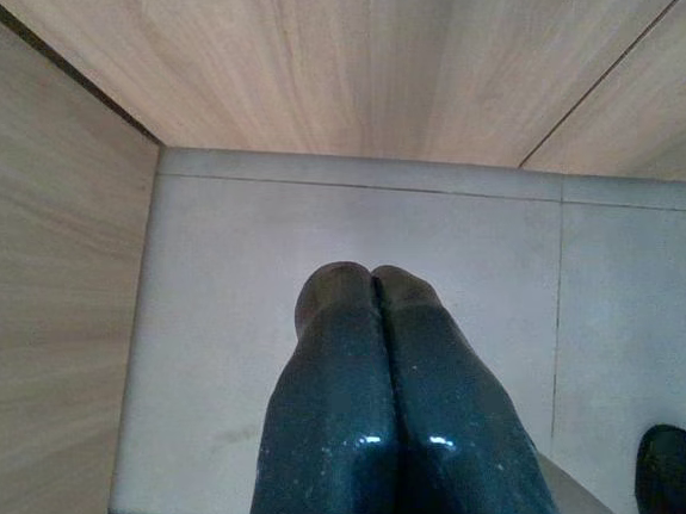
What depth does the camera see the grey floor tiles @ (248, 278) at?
27.0 in
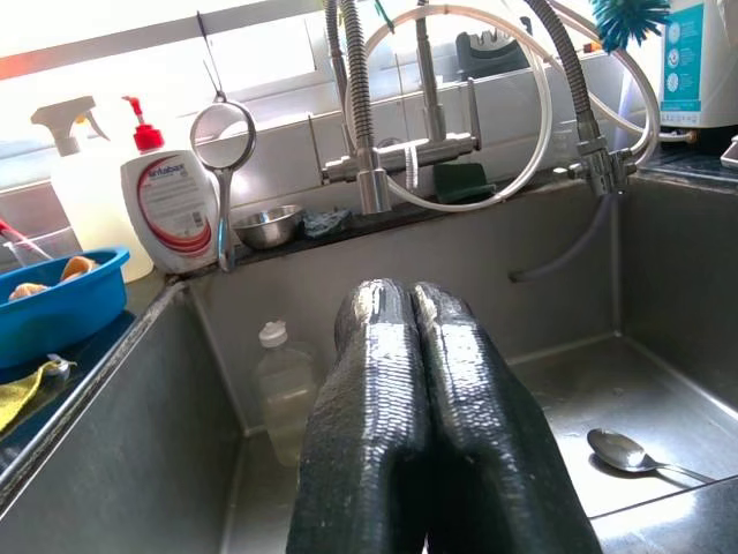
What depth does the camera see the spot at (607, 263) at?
23.1 in
